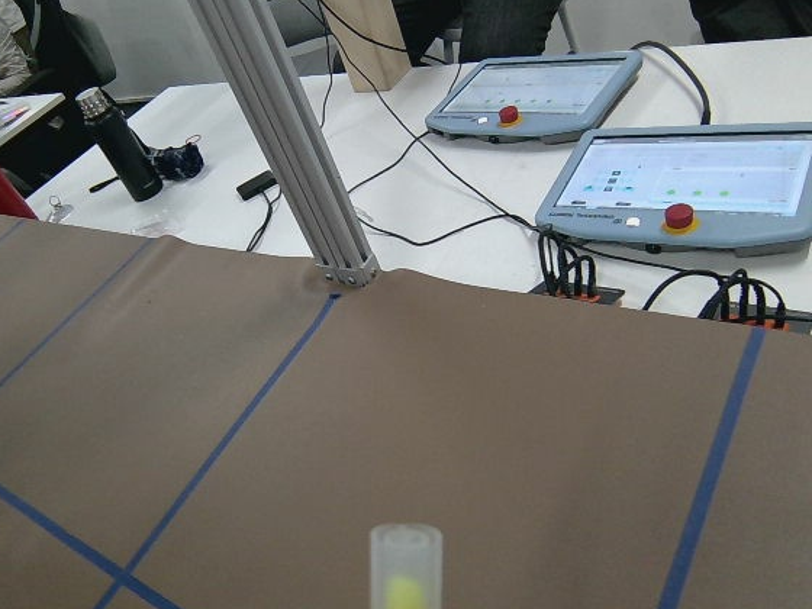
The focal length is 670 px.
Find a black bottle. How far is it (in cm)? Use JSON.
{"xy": [105, 119], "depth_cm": 127.2}
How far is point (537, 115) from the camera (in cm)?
102.6
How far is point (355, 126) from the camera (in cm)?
129.3
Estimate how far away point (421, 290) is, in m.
0.71
